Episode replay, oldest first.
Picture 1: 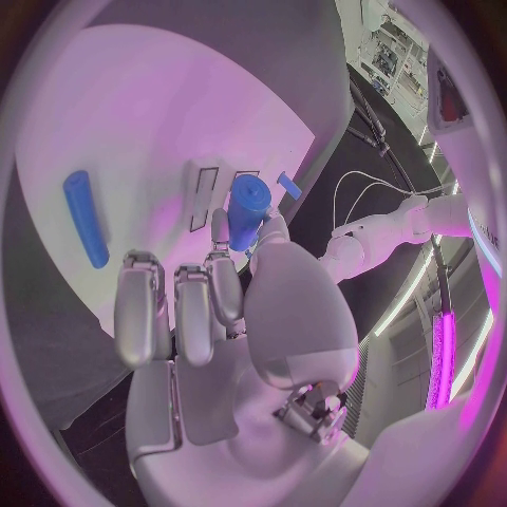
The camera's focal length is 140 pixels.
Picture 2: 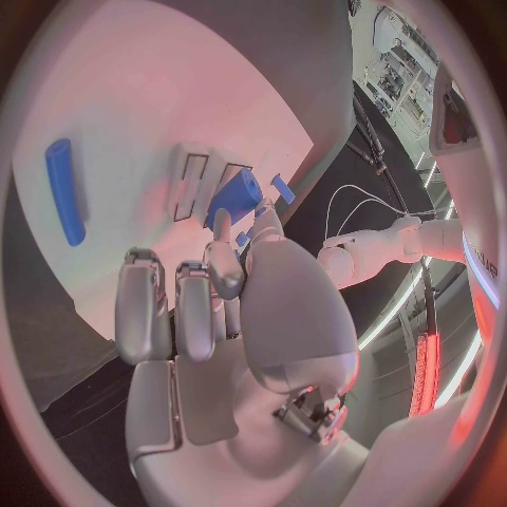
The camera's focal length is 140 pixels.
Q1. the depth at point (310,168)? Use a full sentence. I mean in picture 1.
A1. From where the picture was taken, point (310,168) is about 37.0 cm away.

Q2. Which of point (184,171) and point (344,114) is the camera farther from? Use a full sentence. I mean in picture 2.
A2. Of point (184,171) and point (344,114), the more remote from the camera is point (344,114).

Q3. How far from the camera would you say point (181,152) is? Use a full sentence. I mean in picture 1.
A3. The picture puts point (181,152) at a depth of 8.3 cm.

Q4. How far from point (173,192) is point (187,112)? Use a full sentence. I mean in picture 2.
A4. The distance separating point (187,112) and point (173,192) is roughly 5.2 cm.

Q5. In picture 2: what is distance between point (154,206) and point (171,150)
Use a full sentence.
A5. distance from point (154,206) to point (171,150) is roughly 4.2 cm

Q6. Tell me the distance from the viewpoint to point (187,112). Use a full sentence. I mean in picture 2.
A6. The distance from the camera to point (187,112) is 7.0 cm.

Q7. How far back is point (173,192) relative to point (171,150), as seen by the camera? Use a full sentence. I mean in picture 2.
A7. The depth of point (173,192) exceeds that of point (171,150) by 2.2 cm.

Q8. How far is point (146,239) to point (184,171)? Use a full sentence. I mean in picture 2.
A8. Measured in 3D, the distance from point (146,239) to point (184,171) is 7.0 cm.

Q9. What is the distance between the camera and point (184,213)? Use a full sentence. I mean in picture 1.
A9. From where the picture was taken, point (184,213) is about 12.3 cm away.

